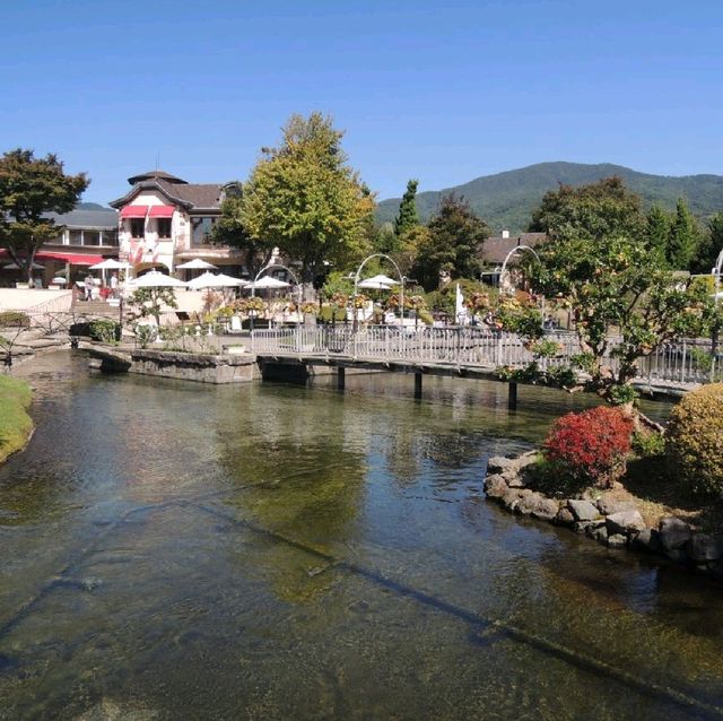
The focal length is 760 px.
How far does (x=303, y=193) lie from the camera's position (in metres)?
41.0

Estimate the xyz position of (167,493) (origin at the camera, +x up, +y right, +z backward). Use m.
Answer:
(-2.56, -3.74, -14.62)

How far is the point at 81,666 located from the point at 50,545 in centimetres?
395

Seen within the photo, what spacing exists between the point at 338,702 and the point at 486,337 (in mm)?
16227

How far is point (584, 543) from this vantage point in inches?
473

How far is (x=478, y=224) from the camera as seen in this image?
57.2m

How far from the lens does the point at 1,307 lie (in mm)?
45625

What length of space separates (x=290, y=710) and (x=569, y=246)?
1096 cm

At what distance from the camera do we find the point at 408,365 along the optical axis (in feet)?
77.7

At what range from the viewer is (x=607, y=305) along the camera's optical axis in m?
14.7

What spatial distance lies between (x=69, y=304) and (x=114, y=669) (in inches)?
1676

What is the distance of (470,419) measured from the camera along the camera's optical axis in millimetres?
22953

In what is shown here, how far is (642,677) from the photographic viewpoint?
26.5 ft

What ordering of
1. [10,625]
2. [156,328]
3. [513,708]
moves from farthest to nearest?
[156,328] > [10,625] > [513,708]

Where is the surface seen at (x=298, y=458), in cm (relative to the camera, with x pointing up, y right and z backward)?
(-227, -146, -1761)

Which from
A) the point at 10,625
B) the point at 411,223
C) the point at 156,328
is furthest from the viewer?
the point at 411,223

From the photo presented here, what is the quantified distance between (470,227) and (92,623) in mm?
50389

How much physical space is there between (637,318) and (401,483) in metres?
5.73

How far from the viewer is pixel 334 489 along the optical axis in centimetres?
1508

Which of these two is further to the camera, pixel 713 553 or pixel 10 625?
pixel 713 553

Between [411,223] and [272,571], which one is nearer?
[272,571]

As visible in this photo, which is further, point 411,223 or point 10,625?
point 411,223

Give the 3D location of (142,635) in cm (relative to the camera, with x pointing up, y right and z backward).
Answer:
(-321, -255, -884)
